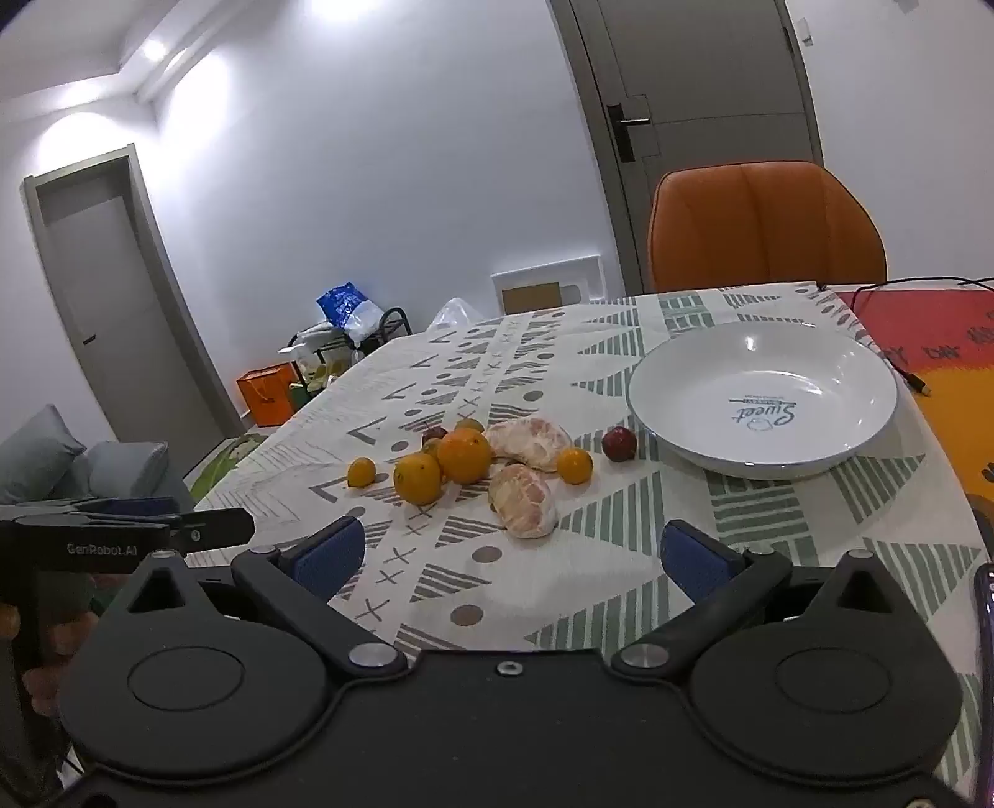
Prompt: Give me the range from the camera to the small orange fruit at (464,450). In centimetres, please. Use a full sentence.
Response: The estimated depth of the small orange fruit at (464,450) from the camera is 34.4 centimetres.

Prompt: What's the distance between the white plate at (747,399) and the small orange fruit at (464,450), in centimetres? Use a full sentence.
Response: From the white plate at (747,399) to the small orange fruit at (464,450) it is 22.8 centimetres.

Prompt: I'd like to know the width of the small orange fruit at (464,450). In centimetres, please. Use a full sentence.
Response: The span of the small orange fruit at (464,450) from edge to edge is 3.9 centimetres.

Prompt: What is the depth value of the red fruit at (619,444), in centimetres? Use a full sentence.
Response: The red fruit at (619,444) lies at roughly 32.1 centimetres from the camera.

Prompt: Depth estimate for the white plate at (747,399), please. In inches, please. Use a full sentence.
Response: Measured from the camera, the white plate at (747,399) is 13.4 inches away.

